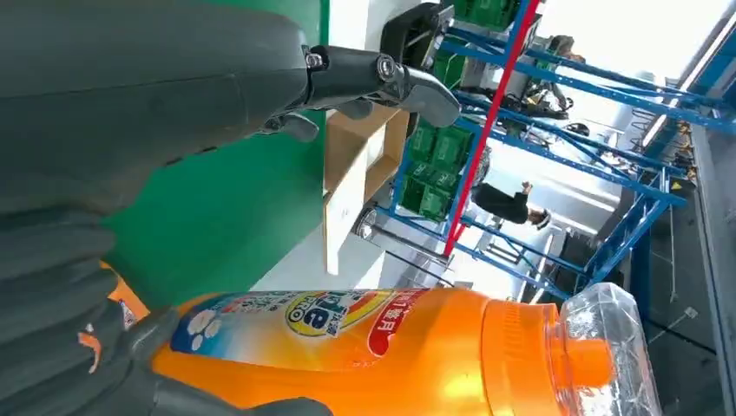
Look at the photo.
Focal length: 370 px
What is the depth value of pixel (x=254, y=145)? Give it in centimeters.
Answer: 65.9 cm.
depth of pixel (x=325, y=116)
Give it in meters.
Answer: 0.827 m.
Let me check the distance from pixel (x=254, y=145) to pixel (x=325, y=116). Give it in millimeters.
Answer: 219 mm.
